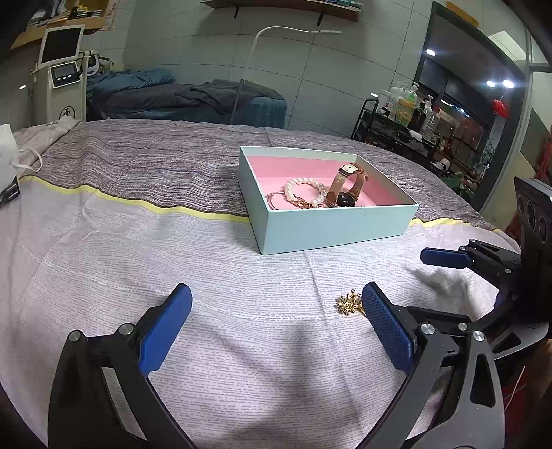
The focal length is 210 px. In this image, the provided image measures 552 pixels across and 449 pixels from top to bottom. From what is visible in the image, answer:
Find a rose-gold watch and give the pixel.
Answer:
(345, 185)

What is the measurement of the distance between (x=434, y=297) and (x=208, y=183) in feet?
1.01

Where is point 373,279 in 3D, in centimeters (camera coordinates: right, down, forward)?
(9.3, 5.4, 18.2)

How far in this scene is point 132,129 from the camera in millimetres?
376

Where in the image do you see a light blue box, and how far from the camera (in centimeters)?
[331,226], 19.2 centimeters

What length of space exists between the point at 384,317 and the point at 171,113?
1160 millimetres

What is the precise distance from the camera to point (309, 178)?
0.33 metres

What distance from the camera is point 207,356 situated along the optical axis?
10.2 cm

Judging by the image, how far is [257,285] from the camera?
15.8 centimetres

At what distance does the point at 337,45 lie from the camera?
1014 mm

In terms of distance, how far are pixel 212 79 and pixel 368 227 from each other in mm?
1818

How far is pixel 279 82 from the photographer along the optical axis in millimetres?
1300

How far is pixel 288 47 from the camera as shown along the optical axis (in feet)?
3.70

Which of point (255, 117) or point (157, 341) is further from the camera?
point (255, 117)

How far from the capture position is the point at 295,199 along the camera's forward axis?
276mm

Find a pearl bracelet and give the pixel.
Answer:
(305, 192)

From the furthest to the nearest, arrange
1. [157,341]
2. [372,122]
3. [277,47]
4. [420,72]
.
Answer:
[277,47], [420,72], [372,122], [157,341]

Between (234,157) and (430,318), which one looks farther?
(234,157)

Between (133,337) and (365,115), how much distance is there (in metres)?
1.18

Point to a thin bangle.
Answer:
(274, 200)

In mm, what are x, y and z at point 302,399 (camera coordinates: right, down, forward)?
(16, 103, 92)
